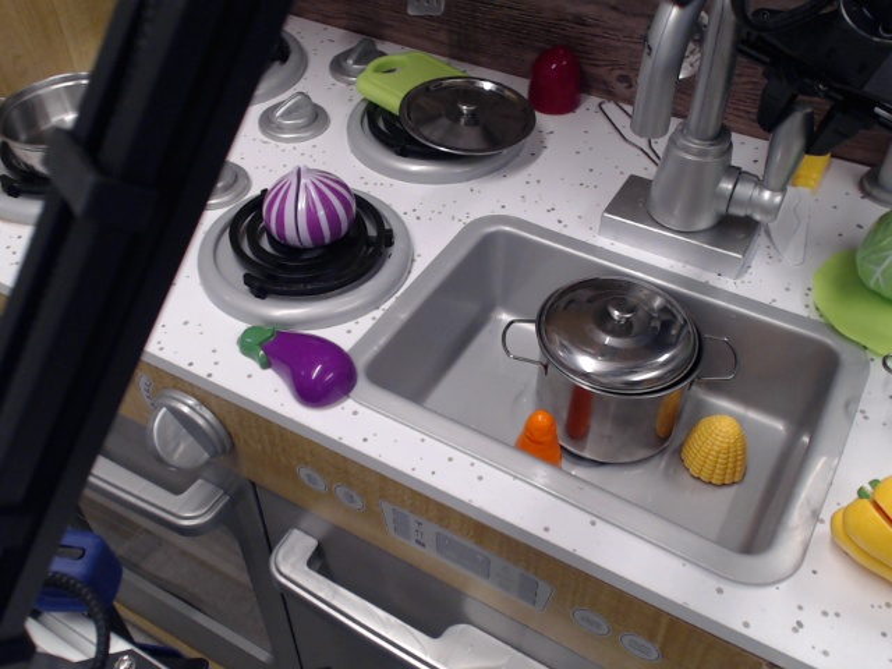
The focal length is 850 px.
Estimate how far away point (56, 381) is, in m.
0.160
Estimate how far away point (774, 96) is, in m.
0.458
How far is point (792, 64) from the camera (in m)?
0.443
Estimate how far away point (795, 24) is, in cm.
43.4
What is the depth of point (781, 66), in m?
0.444
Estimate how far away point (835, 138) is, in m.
0.460
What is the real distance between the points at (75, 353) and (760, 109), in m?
0.419
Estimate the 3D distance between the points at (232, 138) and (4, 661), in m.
0.127
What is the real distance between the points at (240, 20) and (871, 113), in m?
0.390
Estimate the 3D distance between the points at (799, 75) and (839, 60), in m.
0.030
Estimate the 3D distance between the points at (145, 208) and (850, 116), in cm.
40.1
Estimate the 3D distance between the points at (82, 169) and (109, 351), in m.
0.035
